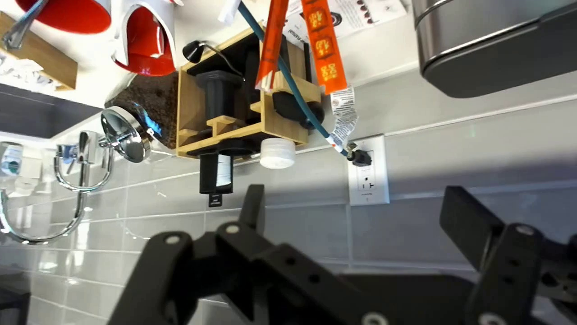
Of the spot at pixel x=476, y=152 and the spot at pixel x=459, y=49, the one with the larger depth is the spot at pixel x=476, y=152.
From the viewpoint of this photo, the spot at pixel x=293, y=123 is 23.1 inches away.
The camera sees the outlet at pixel x=369, y=176 at a depth of 21.7 inches.
In the real scene, the spot at pixel x=459, y=49 and the outlet at pixel x=369, y=176 are separated by 11.4 inches, point to point.
